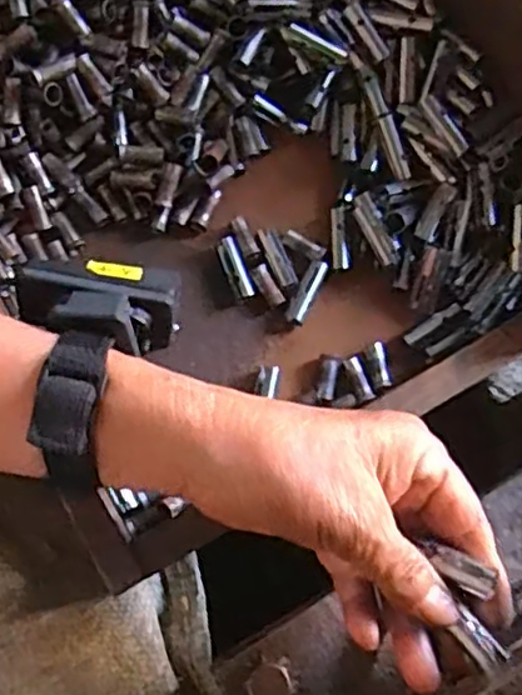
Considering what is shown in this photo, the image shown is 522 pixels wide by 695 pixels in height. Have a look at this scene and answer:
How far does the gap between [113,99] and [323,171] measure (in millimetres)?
128

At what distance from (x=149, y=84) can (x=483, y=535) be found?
0.930 feet

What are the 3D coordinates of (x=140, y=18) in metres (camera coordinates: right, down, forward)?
(-0.067, -0.183, 0.406)

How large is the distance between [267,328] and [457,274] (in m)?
0.107

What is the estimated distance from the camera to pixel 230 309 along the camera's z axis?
427 millimetres

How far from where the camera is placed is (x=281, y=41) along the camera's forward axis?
0.429 meters

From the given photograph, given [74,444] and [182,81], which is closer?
[74,444]

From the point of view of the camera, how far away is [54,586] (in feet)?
1.285

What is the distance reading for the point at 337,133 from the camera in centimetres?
44.1

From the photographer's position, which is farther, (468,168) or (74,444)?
(468,168)

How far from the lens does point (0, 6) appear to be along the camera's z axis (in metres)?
0.385

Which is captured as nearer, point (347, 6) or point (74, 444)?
point (74, 444)

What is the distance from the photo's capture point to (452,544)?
12.34 inches

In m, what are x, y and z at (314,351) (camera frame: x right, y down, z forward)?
(0.028, 0.001, 0.424)

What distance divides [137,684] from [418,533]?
15.5 centimetres

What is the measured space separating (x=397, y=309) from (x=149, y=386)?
183 millimetres

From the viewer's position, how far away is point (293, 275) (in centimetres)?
42.3

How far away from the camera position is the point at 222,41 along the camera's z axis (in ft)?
1.400

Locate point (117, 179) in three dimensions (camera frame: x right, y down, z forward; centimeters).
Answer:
(-8.3, -9.7, 42.4)

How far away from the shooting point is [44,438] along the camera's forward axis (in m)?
0.282

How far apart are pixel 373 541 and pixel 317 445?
0.040 metres
